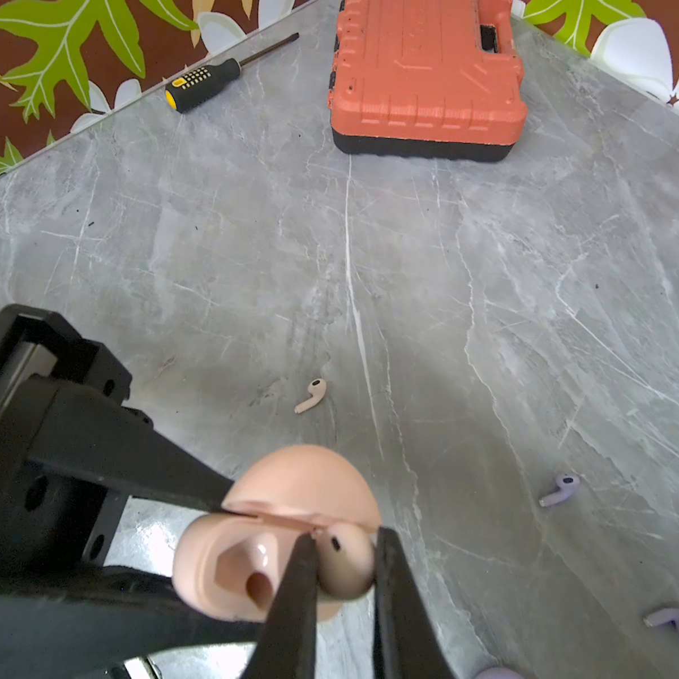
The lavender earbud @ <564, 491>, compared to the lid @ <307, 476>, appears on the right side in the image.
the pink charging case @ <219, 564> is the destination; in depth from the camera, the lavender earbud @ <564, 491> goes closer
the lavender earbud @ <564, 491> is the destination; in depth from the camera, the lid @ <307, 476> goes farther
Considering only the image's vertical axis, the way the lid @ <307, 476> lies from the pink earbud @ <347, 580> is up.
Moving the lavender earbud @ <564, 491> over to the pink earbud @ <347, 580> requires a horizontal shift in the frame to the left.
To place the lavender earbud @ <564, 491> at the pink charging case @ <219, 564>, the robot would have to move it horizontally to the left in the image.
the lavender earbud @ <564, 491> is the destination; in depth from the camera, the pink earbud @ <347, 580> goes farther
